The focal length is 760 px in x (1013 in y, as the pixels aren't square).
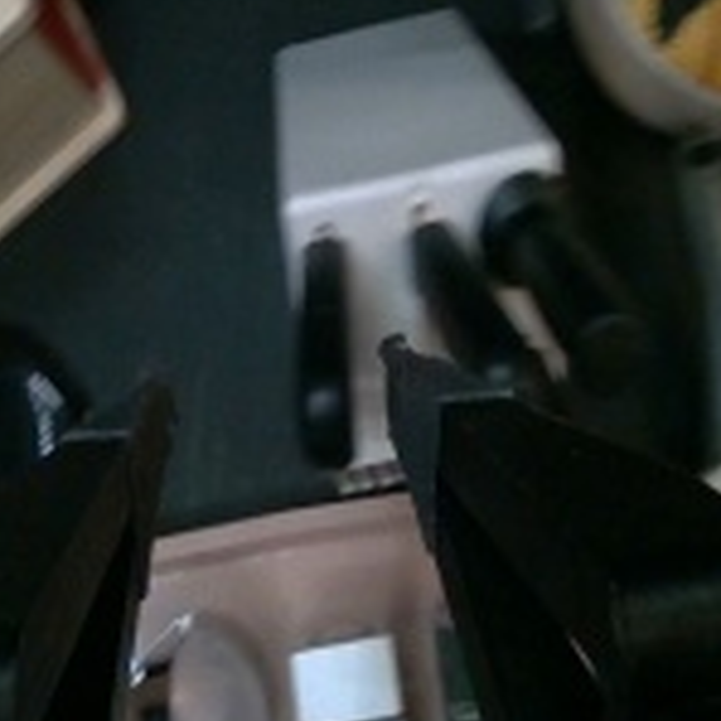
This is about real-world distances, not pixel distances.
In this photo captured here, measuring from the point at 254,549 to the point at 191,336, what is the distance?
72 millimetres

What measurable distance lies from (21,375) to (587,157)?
0.817 ft

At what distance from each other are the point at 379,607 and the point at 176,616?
0.09 metres

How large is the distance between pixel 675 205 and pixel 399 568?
0.16 metres

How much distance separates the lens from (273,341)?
1.056 feet

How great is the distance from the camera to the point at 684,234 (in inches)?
12.52

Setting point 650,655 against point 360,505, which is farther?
point 360,505

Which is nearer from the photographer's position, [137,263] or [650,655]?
[650,655]

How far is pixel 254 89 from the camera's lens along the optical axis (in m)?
0.32

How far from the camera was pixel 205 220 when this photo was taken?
0.32 m

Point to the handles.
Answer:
[462,292]

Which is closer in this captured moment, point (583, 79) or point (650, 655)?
point (650, 655)

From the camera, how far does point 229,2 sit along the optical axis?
0.32m

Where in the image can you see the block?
(418, 137)

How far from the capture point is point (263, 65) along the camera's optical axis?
32.3 centimetres

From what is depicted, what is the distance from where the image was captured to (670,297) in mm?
319

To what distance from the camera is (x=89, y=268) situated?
32.3 centimetres

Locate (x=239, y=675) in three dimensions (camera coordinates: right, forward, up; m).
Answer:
(-0.047, 0.294, -0.090)

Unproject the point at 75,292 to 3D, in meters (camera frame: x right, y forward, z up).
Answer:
(-0.126, 0.324, 0.022)
